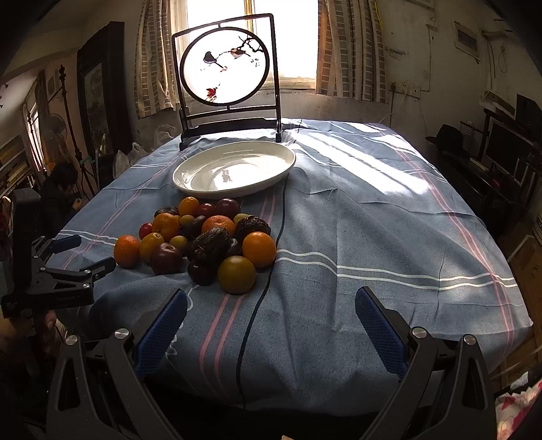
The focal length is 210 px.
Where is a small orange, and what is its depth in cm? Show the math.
Position in the image: (258, 245)
Opposite edges: (246, 237), (273, 260)
Size in the image = sqrt((273 - 246)**2 + (260 - 237)**2) = 35 px
Physical size ~ 3.9 cm
Distance = focal length * physical size / size in the image = 210 * 3.9 / 35 = 23.4 cm
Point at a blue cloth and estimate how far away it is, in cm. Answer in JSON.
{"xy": [362, 211], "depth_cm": 28.3}
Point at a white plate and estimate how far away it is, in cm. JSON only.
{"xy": [247, 167], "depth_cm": 43.8}
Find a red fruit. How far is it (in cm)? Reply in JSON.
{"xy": [206, 210], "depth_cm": 29.4}
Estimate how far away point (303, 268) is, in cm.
21.1
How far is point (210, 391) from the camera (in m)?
0.137
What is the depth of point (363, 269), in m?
0.216
